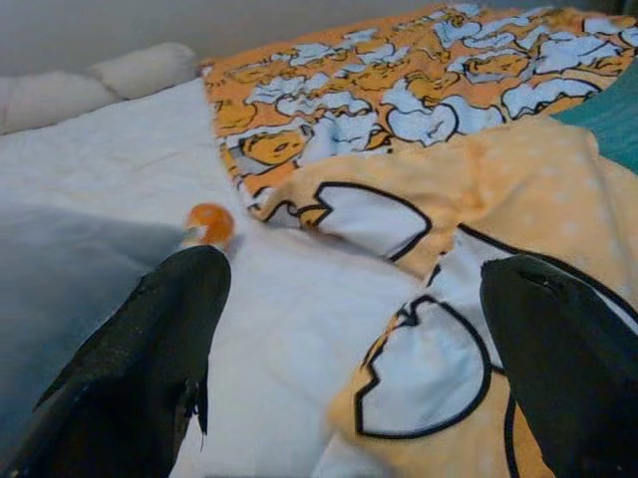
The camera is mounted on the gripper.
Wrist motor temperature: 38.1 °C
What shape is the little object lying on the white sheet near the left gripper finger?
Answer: It looks round.
From this vantage point, how far off is the spot at column 421, row 76? Roughly is fine.
Answer: 76 cm
If I'm looking through this camera, how far away is the spot at column 173, row 126? Roughly is fine.
Answer: 85 cm
Camera distance of the small orange ball near column 211, row 222? Roughly is fine.
Answer: 43 cm
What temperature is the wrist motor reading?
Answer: The wrist motor reads 38.1 °C.
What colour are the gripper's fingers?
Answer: The gripper's fingers are black.
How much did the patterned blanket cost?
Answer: Can't tell from the photo.
